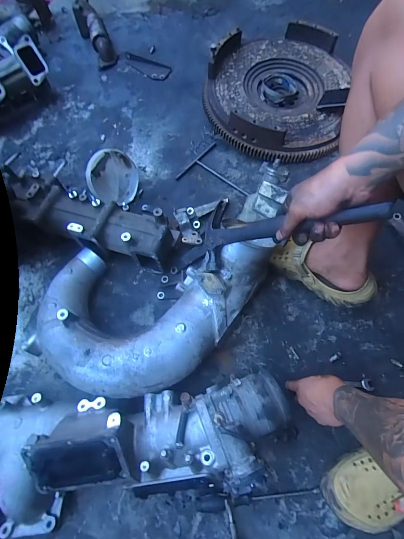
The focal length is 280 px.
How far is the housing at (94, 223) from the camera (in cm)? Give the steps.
Edges: (37, 207), (171, 249)
Physical size ≈ 35.8 cm
Size in pixels = √((171 − 37)² + (249 − 207)²) = 140 px
Distance from the camera = focal length × physical size / size in pixels = 280 × 35.8 / 140 = 71.6 cm
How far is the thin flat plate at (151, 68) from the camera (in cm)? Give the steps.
Edges: (124, 56), (171, 73)
Physical size ≈ 18.3 cm
Size in pixels = √((171 − 124)² + (73 − 56)²) = 50 px
Distance from the camera = focal length × physical size / size in pixels = 280 × 18.3 / 50 = 102.5 cm
